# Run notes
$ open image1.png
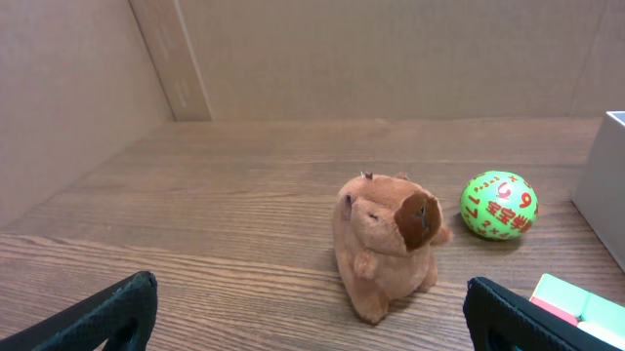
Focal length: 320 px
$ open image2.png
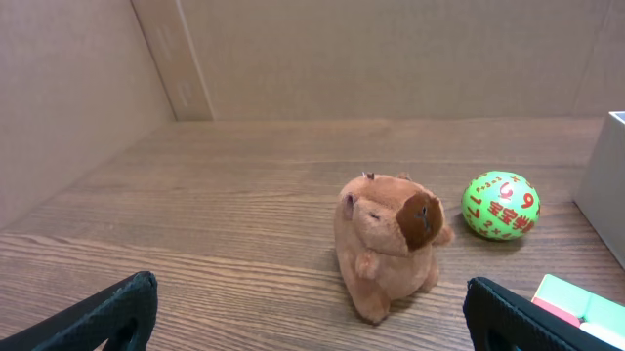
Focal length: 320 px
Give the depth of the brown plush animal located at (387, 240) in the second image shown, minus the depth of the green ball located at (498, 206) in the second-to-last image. -6.3cm
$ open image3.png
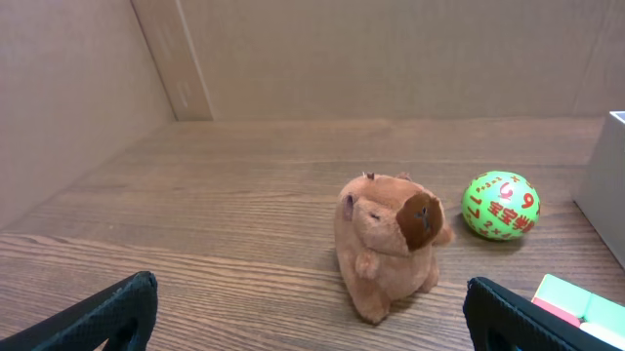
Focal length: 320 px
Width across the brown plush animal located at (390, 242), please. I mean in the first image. 9.1cm
